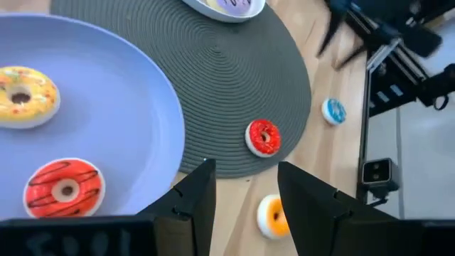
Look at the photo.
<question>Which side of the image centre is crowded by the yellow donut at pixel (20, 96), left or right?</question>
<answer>Left.</answer>
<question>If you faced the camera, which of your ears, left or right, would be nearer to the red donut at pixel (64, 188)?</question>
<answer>Right.</answer>
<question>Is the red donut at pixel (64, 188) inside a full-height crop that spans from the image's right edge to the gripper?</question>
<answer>No.</answer>
